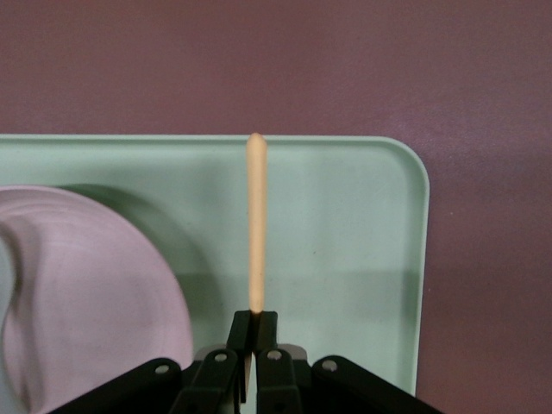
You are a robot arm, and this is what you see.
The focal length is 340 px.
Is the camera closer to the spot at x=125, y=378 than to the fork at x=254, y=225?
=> yes
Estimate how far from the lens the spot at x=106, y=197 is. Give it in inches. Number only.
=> 8.9
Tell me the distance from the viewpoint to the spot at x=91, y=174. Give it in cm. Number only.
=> 22.4
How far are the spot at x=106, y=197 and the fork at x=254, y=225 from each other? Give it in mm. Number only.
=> 129
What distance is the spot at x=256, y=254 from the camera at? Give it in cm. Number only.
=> 15.6
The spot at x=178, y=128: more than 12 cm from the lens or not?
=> yes
